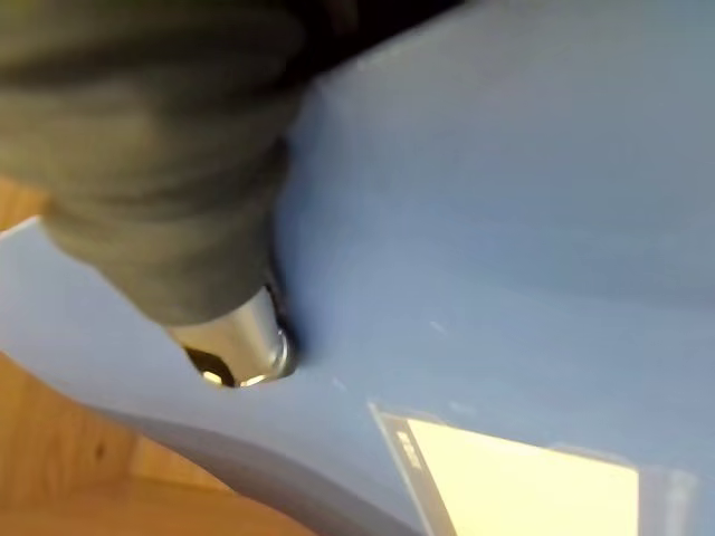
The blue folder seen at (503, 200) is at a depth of 6.0 centimetres.
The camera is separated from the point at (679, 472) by 7.7 centimetres.
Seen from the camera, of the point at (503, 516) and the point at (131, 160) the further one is the point at (503, 516).
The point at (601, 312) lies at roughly 6.3 centimetres from the camera.
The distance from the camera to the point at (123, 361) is 14.9 centimetres.
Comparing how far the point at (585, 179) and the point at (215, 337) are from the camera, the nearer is the point at (585, 179).
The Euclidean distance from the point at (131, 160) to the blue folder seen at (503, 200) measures 6.4 centimetres.
